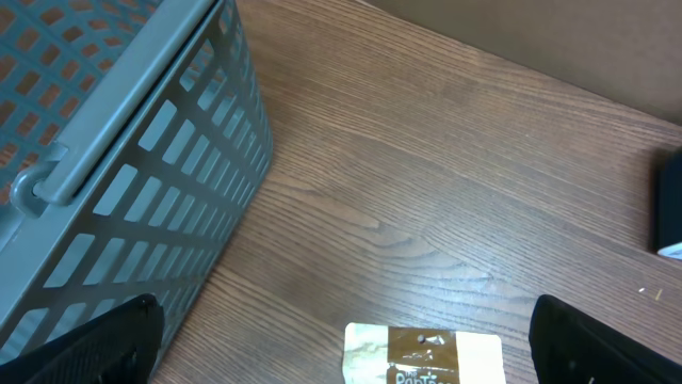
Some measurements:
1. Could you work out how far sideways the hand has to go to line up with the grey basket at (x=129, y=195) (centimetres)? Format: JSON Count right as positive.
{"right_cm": -10.1}
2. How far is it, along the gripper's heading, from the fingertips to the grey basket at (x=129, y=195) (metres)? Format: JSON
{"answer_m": 0.075}
